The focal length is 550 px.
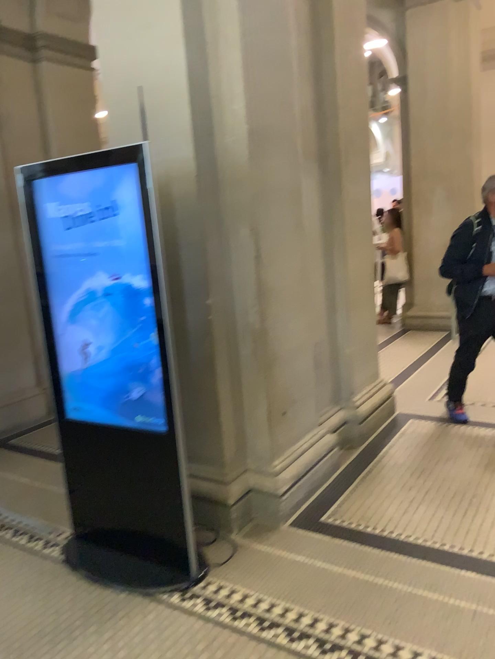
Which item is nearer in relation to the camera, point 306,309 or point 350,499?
point 350,499

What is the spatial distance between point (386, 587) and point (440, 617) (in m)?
0.24

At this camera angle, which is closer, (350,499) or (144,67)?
(144,67)

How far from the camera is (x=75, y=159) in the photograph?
2256 millimetres

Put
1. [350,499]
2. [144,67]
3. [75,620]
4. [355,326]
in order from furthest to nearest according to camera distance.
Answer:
[355,326], [350,499], [144,67], [75,620]

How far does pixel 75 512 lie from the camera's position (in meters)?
2.70

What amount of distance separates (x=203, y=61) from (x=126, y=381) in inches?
59.4

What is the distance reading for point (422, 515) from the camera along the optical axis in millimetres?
2730

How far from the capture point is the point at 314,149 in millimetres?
3258

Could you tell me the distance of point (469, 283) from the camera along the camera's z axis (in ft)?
11.2

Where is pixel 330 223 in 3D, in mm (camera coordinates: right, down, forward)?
(519, -660, 3502)

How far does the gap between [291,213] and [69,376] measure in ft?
4.63

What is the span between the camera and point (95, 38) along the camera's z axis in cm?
267

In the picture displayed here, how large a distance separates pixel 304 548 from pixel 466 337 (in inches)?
70.1

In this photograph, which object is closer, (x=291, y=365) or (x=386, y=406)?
(x=291, y=365)

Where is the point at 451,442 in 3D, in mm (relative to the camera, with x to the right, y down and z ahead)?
(1297, 738, 3521)

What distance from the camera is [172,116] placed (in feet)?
8.19

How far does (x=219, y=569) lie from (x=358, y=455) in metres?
1.32

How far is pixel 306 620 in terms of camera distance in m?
2.08

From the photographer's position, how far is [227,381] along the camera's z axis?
2.75 m

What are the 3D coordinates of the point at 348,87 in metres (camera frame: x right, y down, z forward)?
(0.63, -1.53, 3.50)

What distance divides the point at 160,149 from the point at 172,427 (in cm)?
127

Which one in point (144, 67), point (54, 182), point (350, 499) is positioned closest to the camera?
point (54, 182)
